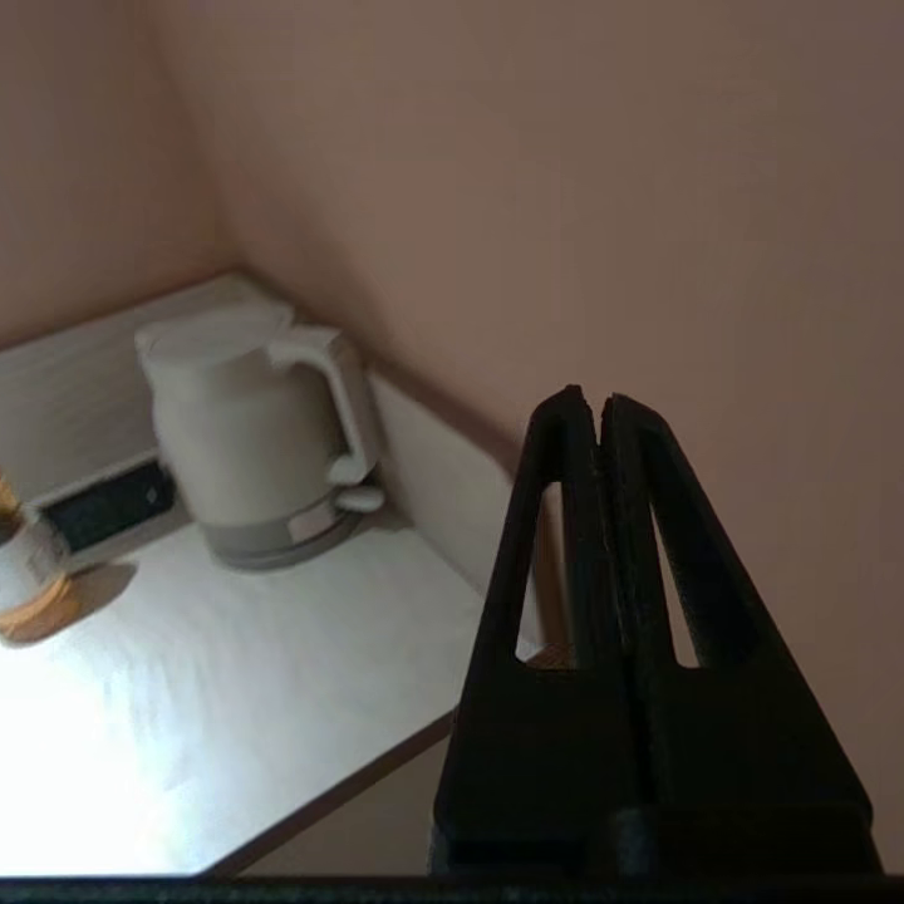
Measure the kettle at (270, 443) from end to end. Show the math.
Real size ≈ 20.9 cm
Endpoints: (236, 305), (299, 560)
Size in the image = √((299 − 236)² + (560 − 305)²) = 263 px
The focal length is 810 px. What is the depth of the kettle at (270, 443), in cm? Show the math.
Depth = focal length × real size ÷ size in the image = 810 × 20.9 ÷ 263 = 64.4 cm
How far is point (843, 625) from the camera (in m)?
0.335
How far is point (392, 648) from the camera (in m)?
0.578
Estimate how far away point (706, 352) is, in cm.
32.8
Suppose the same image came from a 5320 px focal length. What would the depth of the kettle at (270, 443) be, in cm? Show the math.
Depth = focal length × real size ÷ size in the image = 5320 × 20.9 ÷ 263 = 422.8 cm
